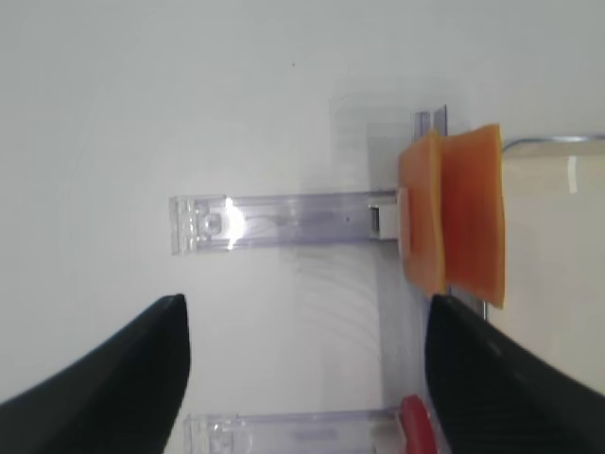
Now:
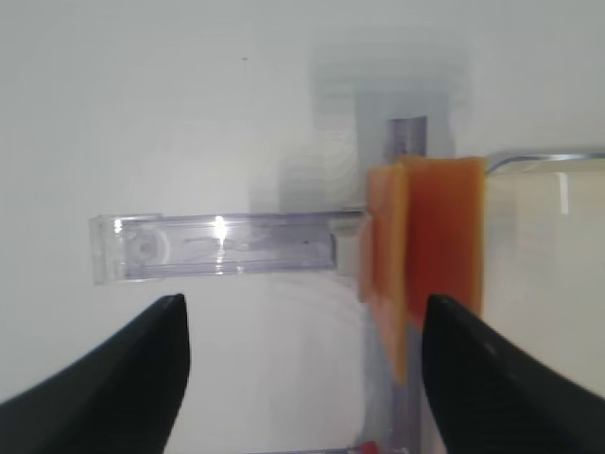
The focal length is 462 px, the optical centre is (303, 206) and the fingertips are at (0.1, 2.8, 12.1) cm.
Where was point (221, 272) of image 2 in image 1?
[277, 245]
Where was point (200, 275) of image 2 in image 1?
[259, 248]
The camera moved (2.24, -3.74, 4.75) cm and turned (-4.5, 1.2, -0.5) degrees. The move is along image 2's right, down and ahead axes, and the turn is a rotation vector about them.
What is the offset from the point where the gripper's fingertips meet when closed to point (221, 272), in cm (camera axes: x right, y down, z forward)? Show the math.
Match in image 1: (277, 245)
Lens distortion: small
With the camera's turn undone = (277, 245) rotated by (4.5, -1.2, 0.5) degrees = (267, 208)
Shift in y = 208 − 272 = -64 px
Pixels from centre = 208 − 206 = 2 px
Depth = (focal length × move down − pixels from centre × move ahead) ÷ shift = (462 × (-3.74) − 2 × 4.75) ÷ (-64) = (-1727.88 − 9.5) ÷ (-64) = -1737.38 ÷ (-64) = 27.1 cm
Right of the camera = (x − centre x) × depth ÷ focal length = (221 − 303) × 27.1 ÷ 462 = -4.8 cm
Down from the camera = (y − centre y) × depth ÷ focal length = (272 − 206) × 27.1 ÷ 462 = 3.9 cm
From the fingertips = (right, down, depth) − fingertips = (-4.8, 3.9, 27.1) − (0.1, 2.8, 12.1) = (-4.9, 1.1, 15.0) cm
Between the fingers? no
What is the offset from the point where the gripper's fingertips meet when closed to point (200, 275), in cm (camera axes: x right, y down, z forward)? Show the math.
Match in image 1: (259, 248)
Lens distortion: small
With the camera's turn undone = (259, 248) rotated by (4.5, -1.2, 0.5) degrees = (249, 211)
Shift in y = 211 − 275 = -64 px
Pixels from centre = 211 − 206 = 5 px
Depth = (focal length × move down − pixels from centre × move ahead) ÷ shift = (462 × (-3.74) − 5 × 4.75) ÷ (-64) = (-1727.88 − 23.75) ÷ (-64) = -1751.63 ÷ (-64) = 27.4 cm
Right of the camera = (x − centre x) × depth ÷ focal length = (200 − 303) × 27.4 ÷ 462 = -6.1 cm
Down from the camera = (y − centre y) × depth ÷ focal length = (275 − 206) × 27.4 ÷ 462 = 4.1 cm
From the fingertips = (right, down, depth) − fingertips = (-6.1, 4.1, 27.4) − (0.1, 2.8, 12.1) = (-6.2, 1.3, 15.3) cm
Between the fingers? no
